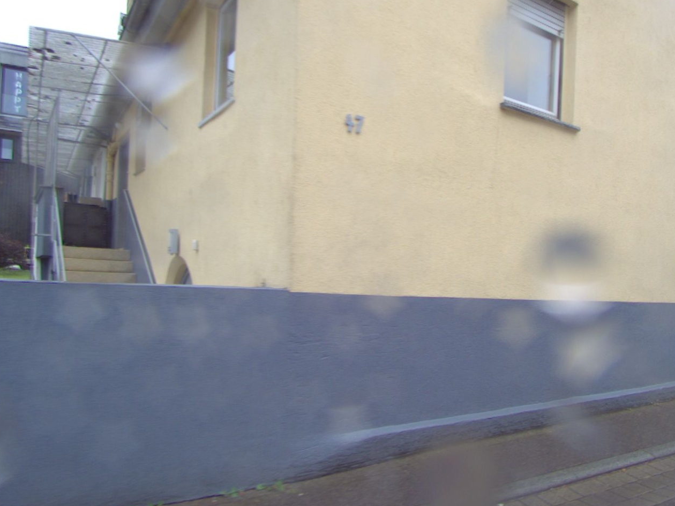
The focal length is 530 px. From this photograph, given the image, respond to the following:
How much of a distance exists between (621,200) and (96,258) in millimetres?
7709

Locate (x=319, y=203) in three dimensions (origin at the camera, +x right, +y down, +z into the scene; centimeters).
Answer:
(-12, -33, 374)

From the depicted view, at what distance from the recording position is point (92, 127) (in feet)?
36.2

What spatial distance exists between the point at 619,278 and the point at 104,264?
7.47m

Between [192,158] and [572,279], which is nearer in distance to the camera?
[572,279]

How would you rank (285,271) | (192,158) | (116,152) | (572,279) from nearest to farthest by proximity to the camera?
(285,271) < (572,279) < (192,158) < (116,152)

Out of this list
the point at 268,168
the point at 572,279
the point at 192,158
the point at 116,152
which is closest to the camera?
the point at 268,168

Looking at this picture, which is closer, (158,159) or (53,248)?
(158,159)

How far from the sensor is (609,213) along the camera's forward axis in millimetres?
5539

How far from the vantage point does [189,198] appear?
18.9 ft

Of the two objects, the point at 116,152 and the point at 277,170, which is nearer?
the point at 277,170

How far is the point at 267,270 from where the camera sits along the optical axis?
3.89 m

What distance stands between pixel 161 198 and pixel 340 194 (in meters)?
4.10

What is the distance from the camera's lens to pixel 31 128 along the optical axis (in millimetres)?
10707

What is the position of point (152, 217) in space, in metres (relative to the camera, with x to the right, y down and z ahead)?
(-2.58, -0.48, 7.56)

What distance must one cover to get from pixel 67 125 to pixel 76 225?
1.96 meters

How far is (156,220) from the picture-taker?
727 cm

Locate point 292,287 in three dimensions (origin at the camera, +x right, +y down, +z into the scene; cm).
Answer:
(-31, 23, 364)

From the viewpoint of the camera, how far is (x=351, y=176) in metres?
3.86

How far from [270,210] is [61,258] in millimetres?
5893

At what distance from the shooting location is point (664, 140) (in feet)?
19.9

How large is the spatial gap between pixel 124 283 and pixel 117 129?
3.20 m

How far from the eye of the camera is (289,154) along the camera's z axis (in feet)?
12.0
